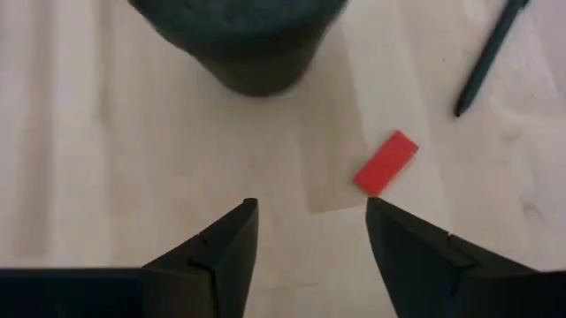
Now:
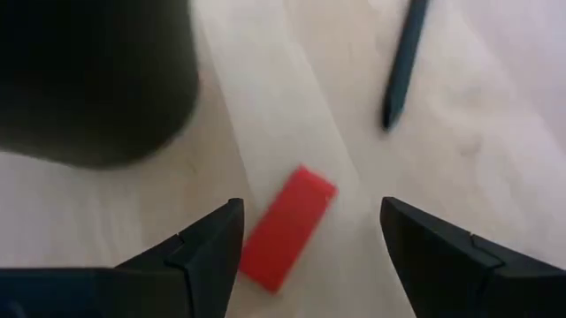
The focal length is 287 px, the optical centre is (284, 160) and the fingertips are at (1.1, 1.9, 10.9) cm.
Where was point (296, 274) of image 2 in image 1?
[386, 190]
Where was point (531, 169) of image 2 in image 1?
[551, 158]
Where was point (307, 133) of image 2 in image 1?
[404, 110]
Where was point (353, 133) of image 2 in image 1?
[434, 115]
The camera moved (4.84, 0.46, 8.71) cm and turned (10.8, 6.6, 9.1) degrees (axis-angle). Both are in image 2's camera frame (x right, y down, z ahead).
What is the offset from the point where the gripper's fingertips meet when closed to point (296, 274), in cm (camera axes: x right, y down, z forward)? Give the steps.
Match in image 1: (386, 190)
Lens distortion: small
Without the rotation = (386, 190) rotated by (-10.8, -6.6, -9.1) degrees = (360, 230)
Disparity in x = 360 - 296 = 64 px
Pixels from centre = 360 - 284 = 76 px
Depth = (focal length * move right - pixels from centre * move ahead) / disparity = (287 * 4.84 - 76 * 8.71) / 64 = (1389.08 - 661.96) / 64 = 727.12 / 64 = 11.4 cm
Right of the camera = (x - centre x) * depth / focal length = (296 - 284) * 11.4 / 287 = 0.5 cm
Down from the camera = (y - centre y) * depth / focal length = (274 - 160) * 11.4 / 287 = 4.5 cm
Offset = (right, down, depth) - fingertips = (0.5, 4.5, 11.4) - (1.1, 1.9, 10.9) = (-0.6, 2.6, 0.5) cm
Between the fingers? no
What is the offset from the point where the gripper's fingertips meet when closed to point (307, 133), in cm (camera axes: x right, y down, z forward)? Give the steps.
Match in image 1: (404, 110)
Lens distortion: small
Without the rotation = (404, 110) rotated by (-10.8, -6.6, -9.1) degrees = (360, 151)
Disparity in x = 360 - 307 = 53 px
Pixels from centre = 360 - 284 = 76 px
Depth = (focal length * move right - pixels from centre * move ahead) / disparity = (287 * 4.84 - 76 * 8.71) / 53 = (1389.08 - 661.96) / 53 = 727.12 / 53 = 13.7 cm
Right of the camera = (x - centre x) * depth / focal length = (307 - 284) * 13.7 / 287 = 1.1 cm
Down from the camera = (y - centre y) * depth / focal length = (133 - 160) * 13.7 / 287 = -1.3 cm
Offset = (right, down, depth) - fingertips = (1.1, -1.3, 13.7) - (1.1, 1.9, 10.9) = (0.0, -3.2, 2.8) cm
Between the fingers? no
